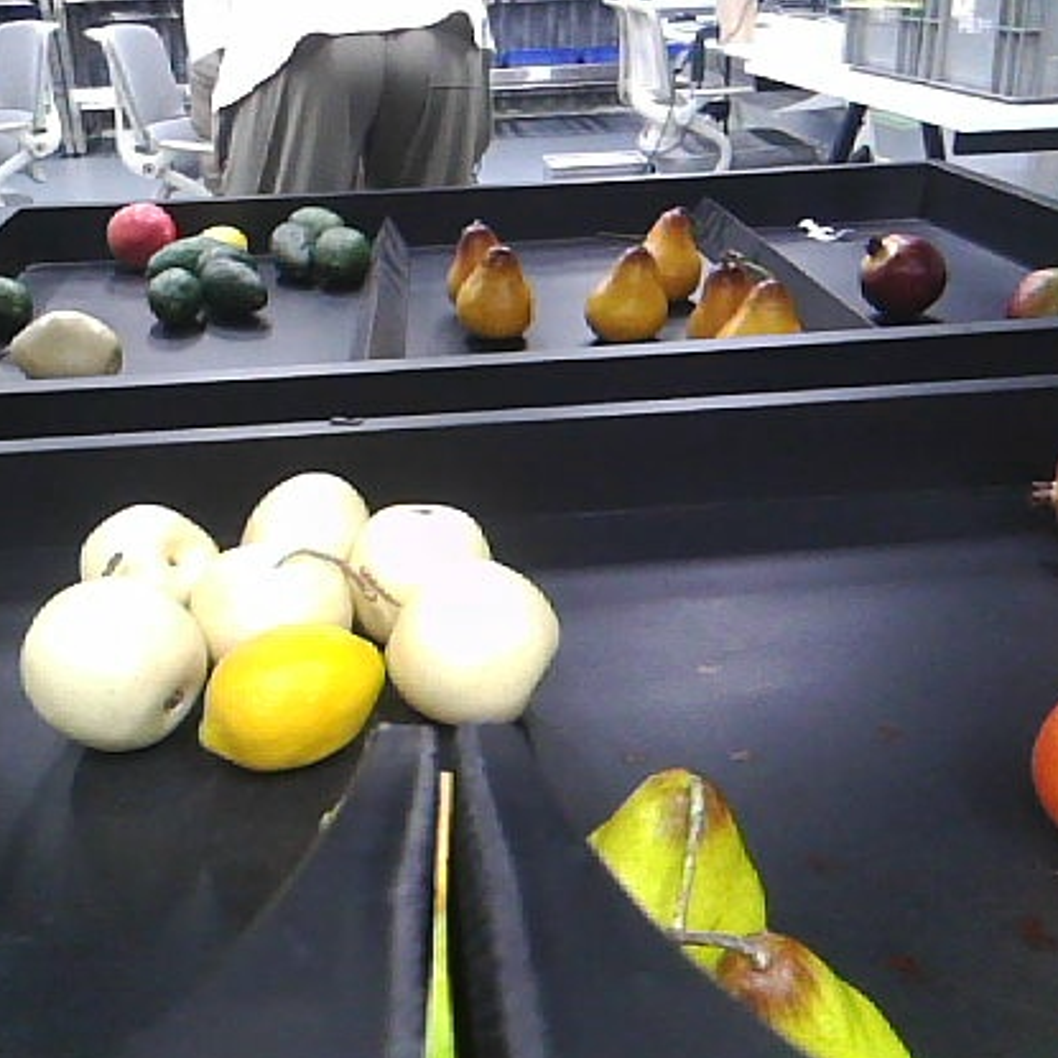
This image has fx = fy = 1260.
**Which way, left or right in the image, would the green apple be shoved if the yellow-green pear were pushed straight into it?**
left

**Is the green apple closer to the image's right edge than to its left edge?**
no

**Tap the yellow-green pear on its left side, camera view. Does the yellow-green pear end up closer or farther, relative to the lemon?**
farther

**Suppose the image is rotated 180 degrees. Which of the yellow-green pear or the green apple would end up nearer the bottom edge?**
the green apple

